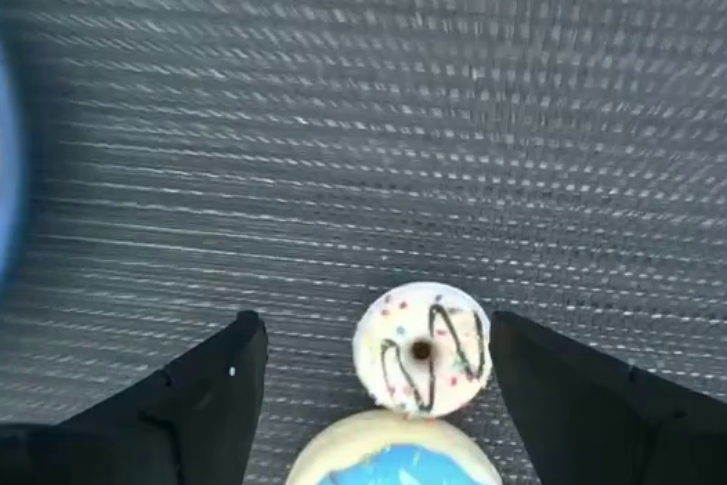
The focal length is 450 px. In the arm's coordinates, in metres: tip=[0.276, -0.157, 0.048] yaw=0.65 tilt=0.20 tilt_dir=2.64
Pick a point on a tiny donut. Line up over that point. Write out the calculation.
Tiny donut: at (425, 350)
Where the gripper would land: (378, 274)
Error right in the image ≈ 0.017 m
Error up in the image ≈ -0.024 m
Image right, in the arm's axes = (cos(yaw), sin(yaw)) = (cos(0.65), sin(0.65)) = (0.796, 0.605)
Image up, in the arm's axes = (-sin(yaw), cos(yaw)) = (-0.605, 0.796)
Move = error right × image right + error up × image up = 0.017 × (0.796, 0.605) + (-0.024) × (-0.605, 0.796) = (0.028, -0.009) m
Goal = tip + move = (0.276, -0.157) + (0.028, -0.009) = (0.304, -0.166) m
Length of the move = √(0.028² + (-0.009)²) = 0.029 m
Lined up to begin with (within 0.02 m)? 0.029 ≥ 0.02, so no
